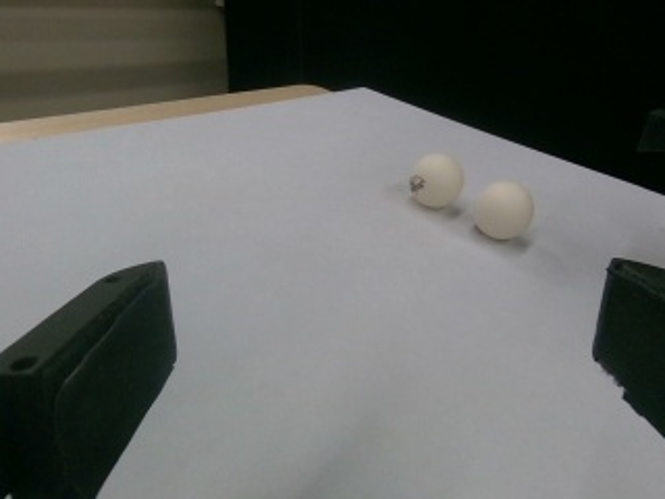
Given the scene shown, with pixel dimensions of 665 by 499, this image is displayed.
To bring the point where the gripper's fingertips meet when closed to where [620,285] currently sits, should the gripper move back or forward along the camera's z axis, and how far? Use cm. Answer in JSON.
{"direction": "back", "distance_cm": 3.5}

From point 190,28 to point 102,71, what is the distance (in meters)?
0.34

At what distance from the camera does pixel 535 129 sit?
826mm

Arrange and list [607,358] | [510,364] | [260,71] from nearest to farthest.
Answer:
[607,358] < [510,364] < [260,71]

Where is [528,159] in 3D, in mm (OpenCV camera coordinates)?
(203, -93, 462)

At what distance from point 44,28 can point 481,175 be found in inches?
53.84

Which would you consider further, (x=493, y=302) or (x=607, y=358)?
(x=493, y=302)

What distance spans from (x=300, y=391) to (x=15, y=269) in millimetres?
158

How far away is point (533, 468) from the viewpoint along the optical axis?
172 mm

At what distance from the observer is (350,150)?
0.41 metres

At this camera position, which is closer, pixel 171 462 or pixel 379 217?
pixel 171 462

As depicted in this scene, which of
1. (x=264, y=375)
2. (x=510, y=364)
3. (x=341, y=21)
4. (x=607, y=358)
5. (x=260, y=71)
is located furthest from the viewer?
(x=260, y=71)

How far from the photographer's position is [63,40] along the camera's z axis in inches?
50.90

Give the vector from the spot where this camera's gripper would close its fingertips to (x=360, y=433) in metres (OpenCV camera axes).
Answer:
(0.000, 0.065, 0.063)

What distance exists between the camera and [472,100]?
90.6 centimetres

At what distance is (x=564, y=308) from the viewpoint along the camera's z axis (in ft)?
0.85

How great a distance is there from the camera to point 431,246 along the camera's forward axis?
0.30 metres

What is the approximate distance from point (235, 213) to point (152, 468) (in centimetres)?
17.6

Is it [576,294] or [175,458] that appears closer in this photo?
[175,458]

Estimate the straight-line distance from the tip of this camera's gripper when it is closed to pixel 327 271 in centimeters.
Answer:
14.8

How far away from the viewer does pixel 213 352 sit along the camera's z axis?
20.1 centimetres

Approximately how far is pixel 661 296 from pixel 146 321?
0.08 metres

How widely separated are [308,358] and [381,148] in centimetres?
27.3

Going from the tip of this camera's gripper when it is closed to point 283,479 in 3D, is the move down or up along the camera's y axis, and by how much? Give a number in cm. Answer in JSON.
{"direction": "down", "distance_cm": 7.3}

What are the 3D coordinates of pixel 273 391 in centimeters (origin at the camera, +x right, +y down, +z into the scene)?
(-2.5, 5.9, 18.8)

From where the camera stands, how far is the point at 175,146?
14.47 inches

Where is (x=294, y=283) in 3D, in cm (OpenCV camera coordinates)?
(-2.1, 1.9, 24.7)
